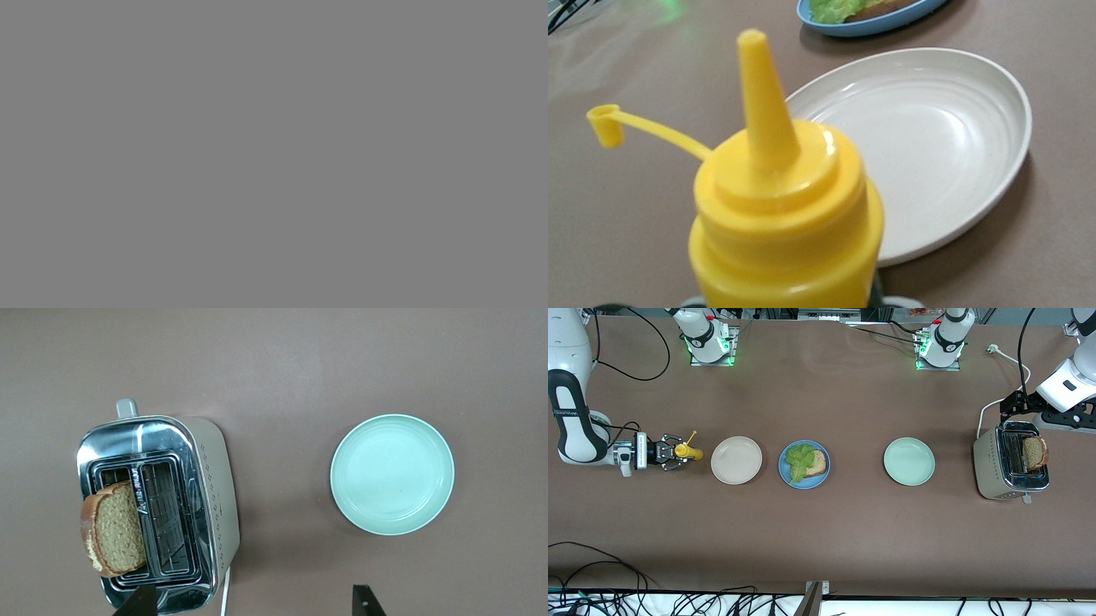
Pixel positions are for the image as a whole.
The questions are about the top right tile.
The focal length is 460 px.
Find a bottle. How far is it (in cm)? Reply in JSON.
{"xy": [784, 242], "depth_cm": 8.6}
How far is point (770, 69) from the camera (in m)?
0.086
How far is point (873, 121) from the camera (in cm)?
34.7
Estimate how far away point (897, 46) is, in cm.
43.7
